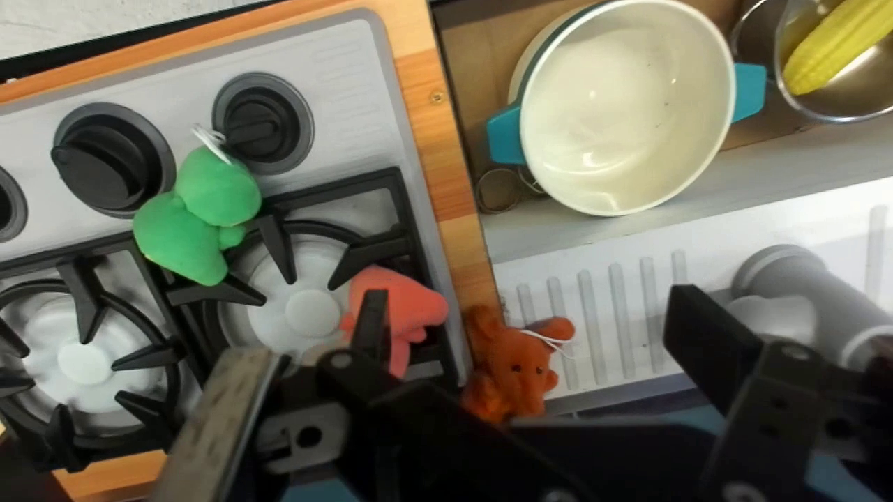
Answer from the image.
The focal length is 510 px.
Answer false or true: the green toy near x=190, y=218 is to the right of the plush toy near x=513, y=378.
false
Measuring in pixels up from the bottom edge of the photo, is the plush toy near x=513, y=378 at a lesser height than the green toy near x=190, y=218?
yes
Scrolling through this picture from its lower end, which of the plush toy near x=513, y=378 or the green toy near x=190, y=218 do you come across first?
the plush toy
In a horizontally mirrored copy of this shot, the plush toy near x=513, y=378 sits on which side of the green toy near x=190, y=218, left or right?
left
